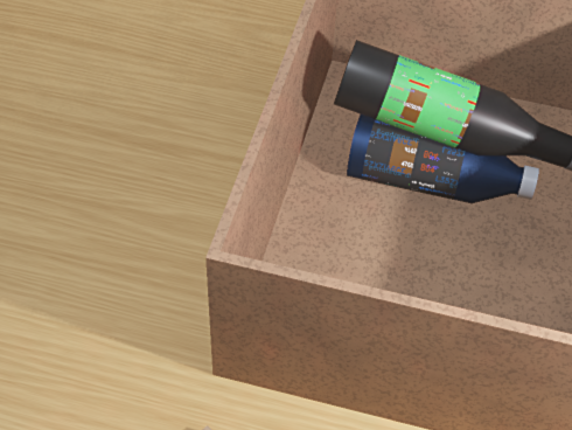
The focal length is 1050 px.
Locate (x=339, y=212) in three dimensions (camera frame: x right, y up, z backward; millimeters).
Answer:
(50, 3, -983)

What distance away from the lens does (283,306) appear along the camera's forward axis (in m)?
0.765

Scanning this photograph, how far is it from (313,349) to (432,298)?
168 mm

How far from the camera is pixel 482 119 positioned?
904mm

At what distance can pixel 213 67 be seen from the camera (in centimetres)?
110.1

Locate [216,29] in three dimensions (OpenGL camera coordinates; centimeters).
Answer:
(-7.5, 19.9, -113.6)

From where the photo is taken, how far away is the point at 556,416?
783mm

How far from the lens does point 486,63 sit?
3.461ft

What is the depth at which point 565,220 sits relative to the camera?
985mm

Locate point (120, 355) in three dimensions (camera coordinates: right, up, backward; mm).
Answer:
(-140, -120, -885)

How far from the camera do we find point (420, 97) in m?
0.904

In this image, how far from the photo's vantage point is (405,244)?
0.962 meters

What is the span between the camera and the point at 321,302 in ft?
2.450
